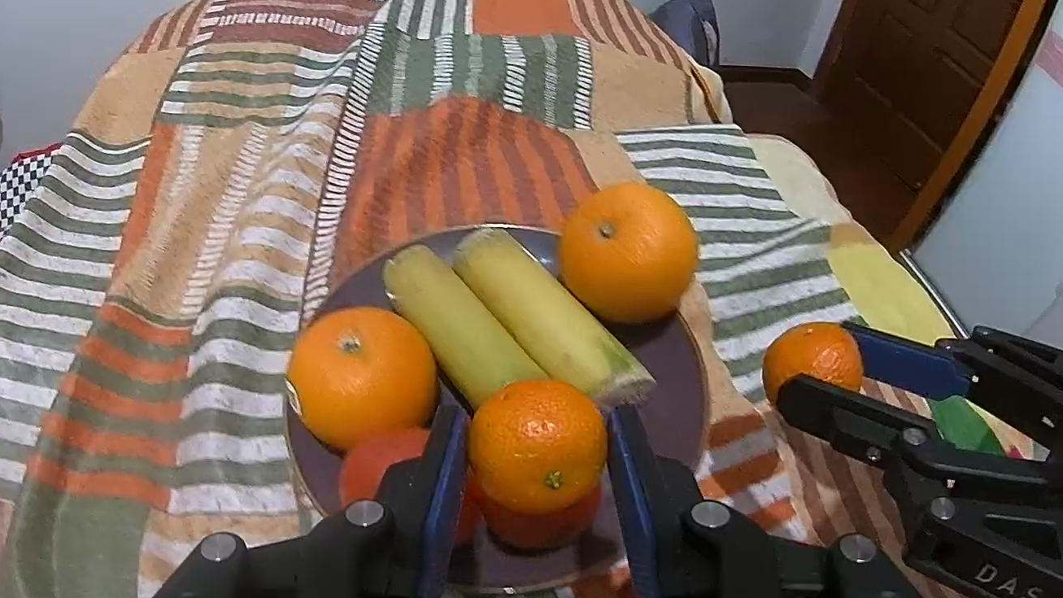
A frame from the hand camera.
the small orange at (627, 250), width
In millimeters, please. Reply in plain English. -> From the image, the width of the small orange at (627, 250) is estimated at 64 mm.
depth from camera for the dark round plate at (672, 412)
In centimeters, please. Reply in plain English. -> The dark round plate at (672, 412) sits 21.7 cm from the camera.
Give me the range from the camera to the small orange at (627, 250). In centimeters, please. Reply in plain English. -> The small orange at (627, 250) sits 21.5 cm from the camera.
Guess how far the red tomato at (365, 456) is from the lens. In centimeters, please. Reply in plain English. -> Looking through the camera, the red tomato at (365, 456) is about 15.4 cm away.
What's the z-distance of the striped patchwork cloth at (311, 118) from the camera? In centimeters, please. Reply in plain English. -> Relative to the camera, the striped patchwork cloth at (311, 118) sits at a depth of 31.1 cm.
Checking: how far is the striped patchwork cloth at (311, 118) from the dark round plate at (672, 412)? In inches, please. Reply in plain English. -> Between the striped patchwork cloth at (311, 118) and the dark round plate at (672, 412), the distance is 11.8 in.
